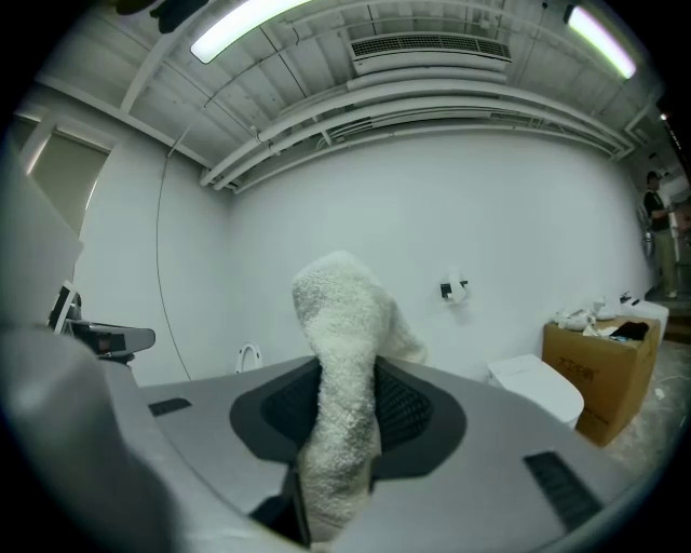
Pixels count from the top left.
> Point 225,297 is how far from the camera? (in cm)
157.3 cm
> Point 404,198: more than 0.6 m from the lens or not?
yes
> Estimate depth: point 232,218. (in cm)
171.6 cm
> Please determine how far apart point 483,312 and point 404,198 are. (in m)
1.054 m
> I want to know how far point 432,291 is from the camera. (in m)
1.092 m
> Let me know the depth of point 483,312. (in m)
0.970 m
